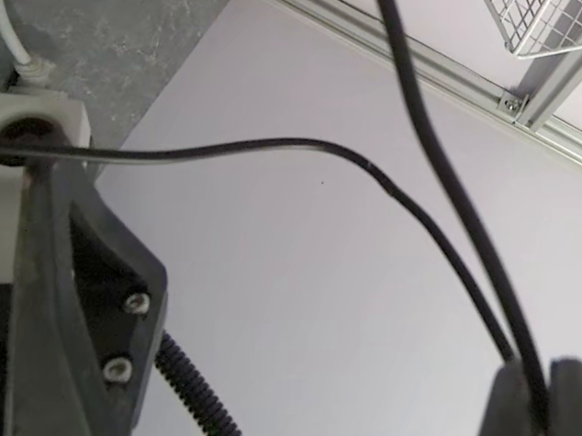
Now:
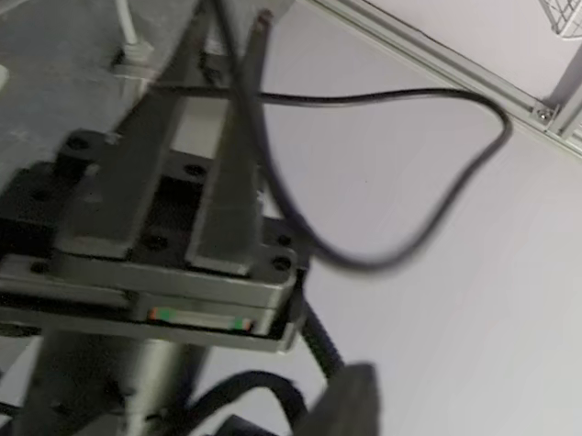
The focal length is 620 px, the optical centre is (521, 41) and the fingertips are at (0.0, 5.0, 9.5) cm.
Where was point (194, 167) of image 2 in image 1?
out of view
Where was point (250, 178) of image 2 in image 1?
[51, 347]
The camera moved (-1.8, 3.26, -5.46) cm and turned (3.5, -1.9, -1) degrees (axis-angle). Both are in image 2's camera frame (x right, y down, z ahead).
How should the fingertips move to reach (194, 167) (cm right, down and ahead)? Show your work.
In image 1: out of view, so can't triangulate
Depth by eye ≈ 20.5 cm
Right of the camera ≈ -10.8 cm
Down from the camera ≈ 3.9 cm
From the fingertips = (right, down, depth) - fingertips = (-10.8, 3.9, 20.5) - (0.0, 5.0, 9.5) = (-10.8, -1.1, 11.0) cm
If I closed now, would that point be between the fingertips? no
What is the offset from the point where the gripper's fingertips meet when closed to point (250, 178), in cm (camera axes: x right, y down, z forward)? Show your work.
In image 1: (51, 347)
Lens distortion: small
Without the rotation = (51, 347) rotated by (-3.5, 1.9, 1) degrees = (63, 379)
Parallax in y = 379 - 178 = 201 px
Pixels from centre = 379 - 41 = 338 px
Depth = (focal length × move down - pixels from centre × move ahead) / parallax = (620 × 3.26 - 338 × (-5.46)) / 201 = (2021.2 - (-1845.48)) / 201 = 3866.68 / 201 = 19.2 cm
Right of the camera ≈ -8.5 cm
Down from the camera ≈ 4.0 cm
From the fingertips = (right, down, depth) - fingertips = (-8.5, 4.0, 19.2) - (0.0, 5.0, 9.5) = (-8.5, -1.0, 9.7) cm
If I closed now, would that point be between the fingertips? no
